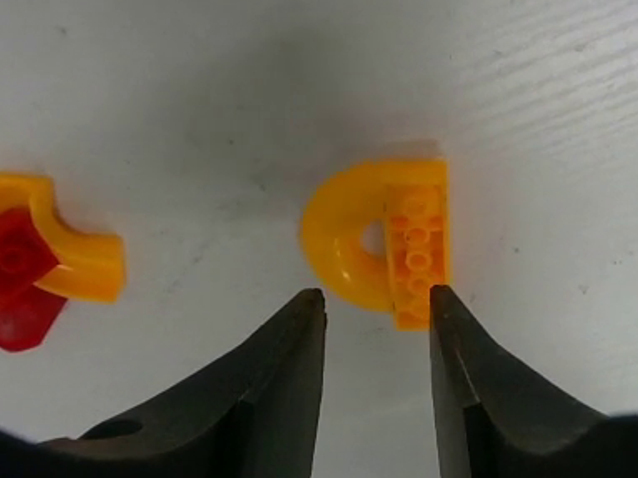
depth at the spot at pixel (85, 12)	14.7 cm
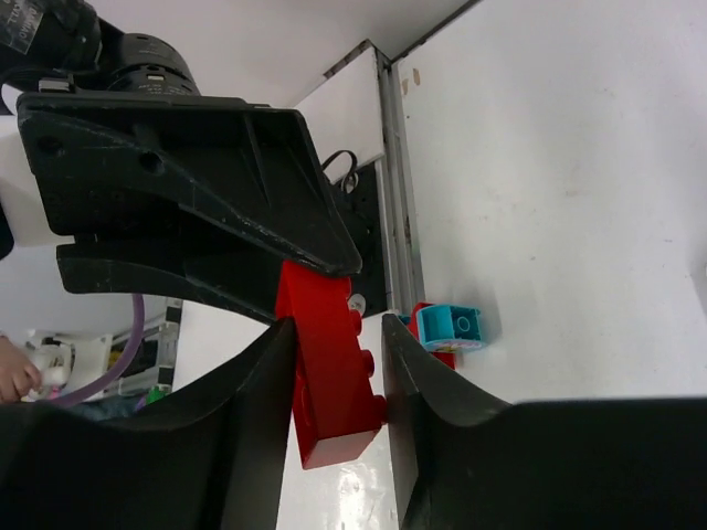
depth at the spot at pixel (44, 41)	19.4 cm
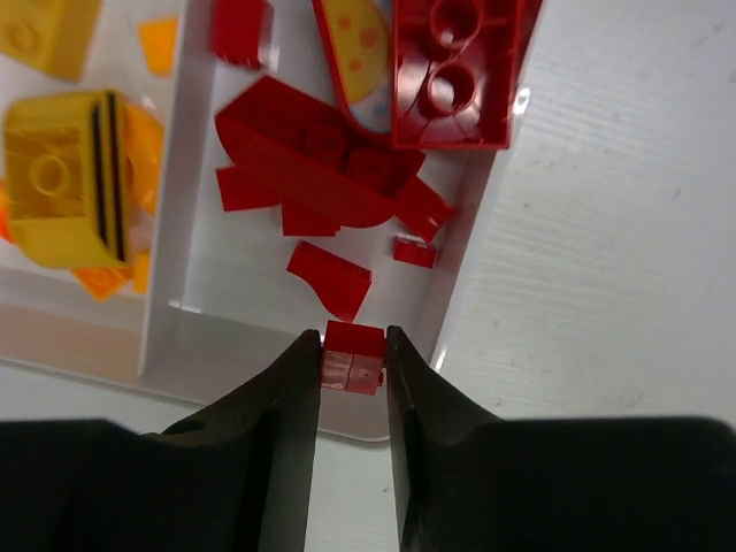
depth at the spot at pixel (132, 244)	17.2 cm
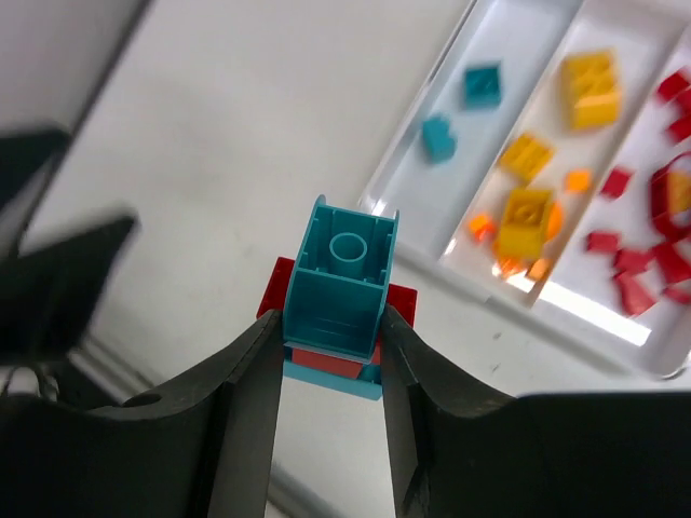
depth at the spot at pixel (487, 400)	7.0 cm
